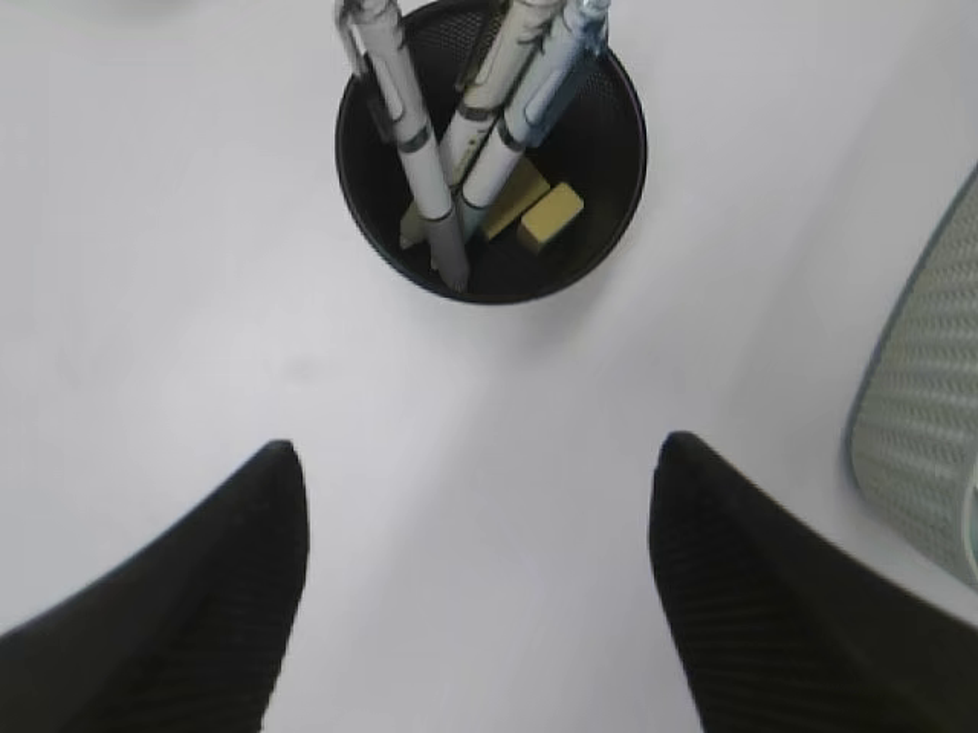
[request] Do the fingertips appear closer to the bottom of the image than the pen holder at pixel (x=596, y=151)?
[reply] Yes.
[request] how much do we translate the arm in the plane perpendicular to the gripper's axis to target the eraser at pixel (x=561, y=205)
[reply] Move the gripper 1.2 in right and 0.3 in up.
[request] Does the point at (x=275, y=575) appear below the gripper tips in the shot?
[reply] Yes.
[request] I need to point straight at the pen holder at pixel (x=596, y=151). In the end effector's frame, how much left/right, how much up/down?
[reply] In the gripper's own frame, pointing the fingers straight at the pen holder at pixel (x=596, y=151) calls for a shift of 1.5 in right and 1.2 in up.
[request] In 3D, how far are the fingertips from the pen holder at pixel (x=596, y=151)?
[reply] 5.7 in from the fingertips.
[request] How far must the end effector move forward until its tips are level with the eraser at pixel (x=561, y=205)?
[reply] 6.1 in or so.
